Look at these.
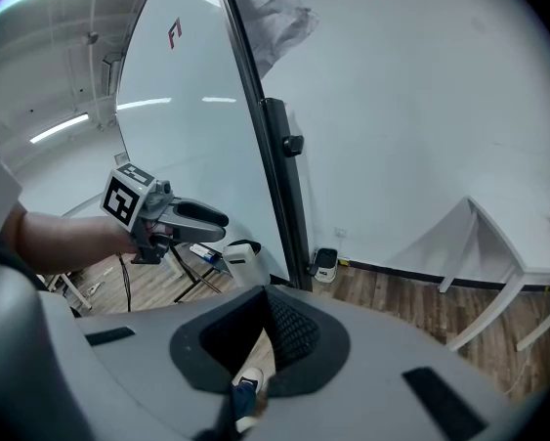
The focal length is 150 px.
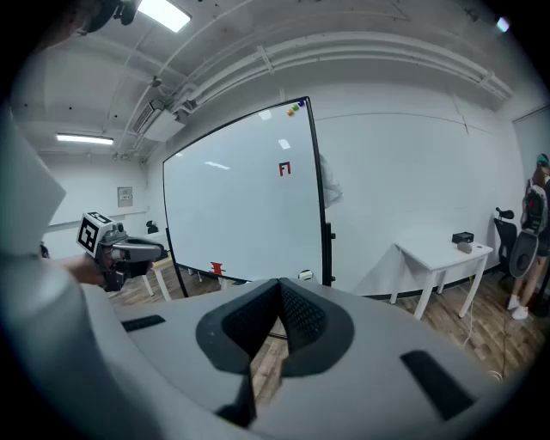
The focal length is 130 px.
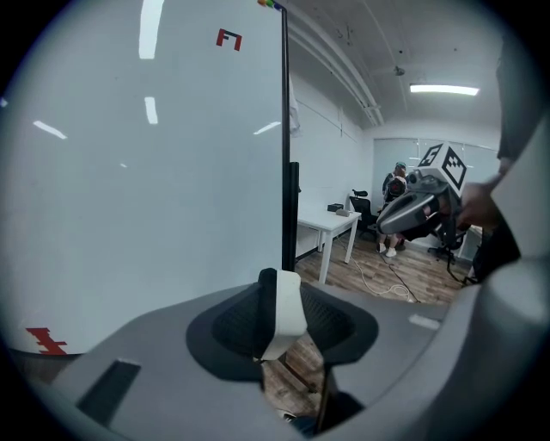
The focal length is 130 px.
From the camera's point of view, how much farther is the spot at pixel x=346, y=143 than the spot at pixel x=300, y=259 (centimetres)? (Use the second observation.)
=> That's about 61.8 centimetres.
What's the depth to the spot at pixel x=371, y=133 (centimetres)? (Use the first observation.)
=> 72.5 centimetres, roughly.
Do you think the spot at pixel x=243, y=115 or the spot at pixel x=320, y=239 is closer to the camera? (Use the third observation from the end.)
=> The spot at pixel x=243, y=115 is nearer the lens.
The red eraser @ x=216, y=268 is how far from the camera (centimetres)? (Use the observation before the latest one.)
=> I'd say 76.4 centimetres.
